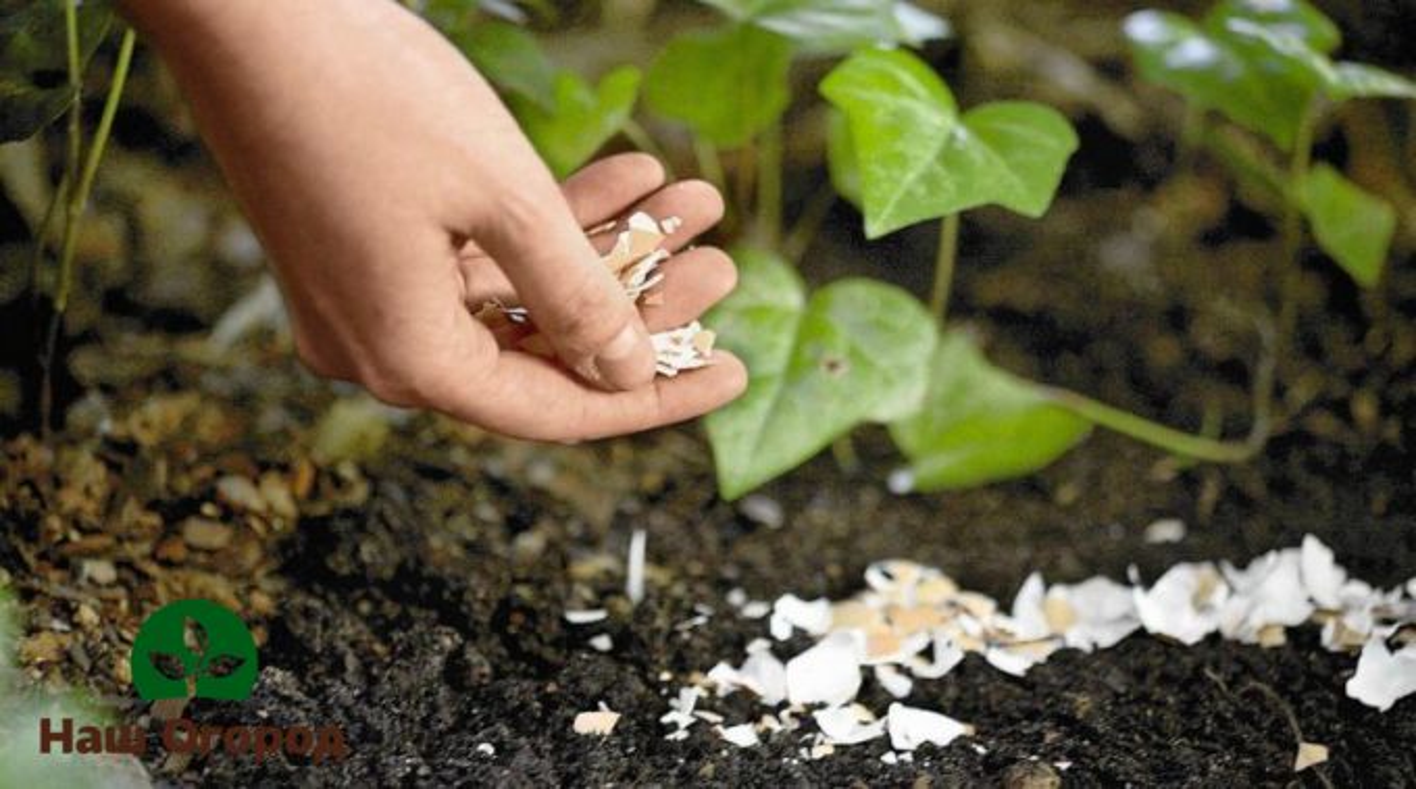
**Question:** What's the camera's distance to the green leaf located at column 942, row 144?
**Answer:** About 68.4cm

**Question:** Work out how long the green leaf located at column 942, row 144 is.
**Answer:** About 7.5cm

